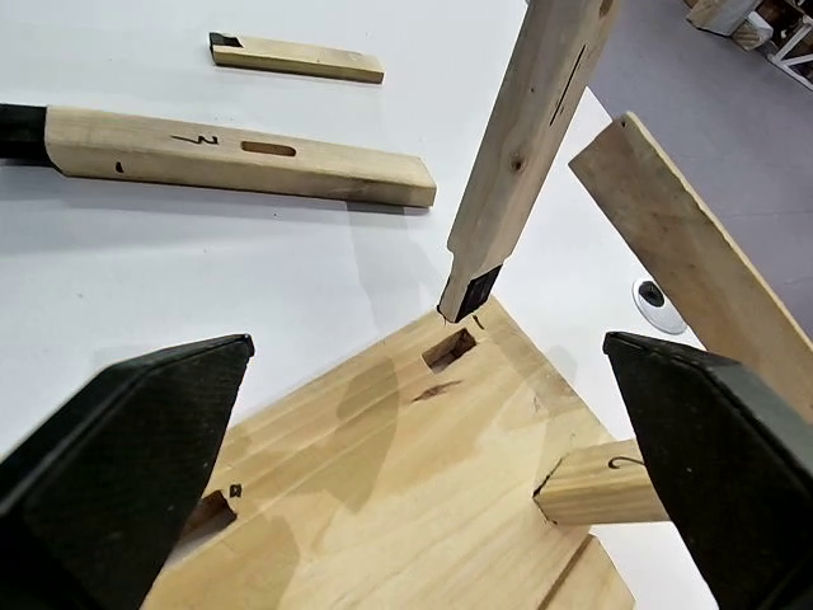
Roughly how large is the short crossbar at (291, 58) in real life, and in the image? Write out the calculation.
Actual size ≈ 14.4 cm
Edges: (209, 48), (383, 70)
Size in the image = √((383 - 209)² + (70 - 48)²) = 175 px
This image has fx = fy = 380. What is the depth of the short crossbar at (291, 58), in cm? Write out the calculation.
Depth = focal length · actual size / size in the image = 380 · 14.4 / 175 = 31.3 cm
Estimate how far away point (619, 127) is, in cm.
14.1
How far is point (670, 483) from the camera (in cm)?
7.4
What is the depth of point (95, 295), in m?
0.19
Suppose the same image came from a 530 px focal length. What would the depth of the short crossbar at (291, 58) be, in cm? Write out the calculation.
Depth = focal length · actual size / size in the image = 530 · 14.4 / 175 = 43.6 cm
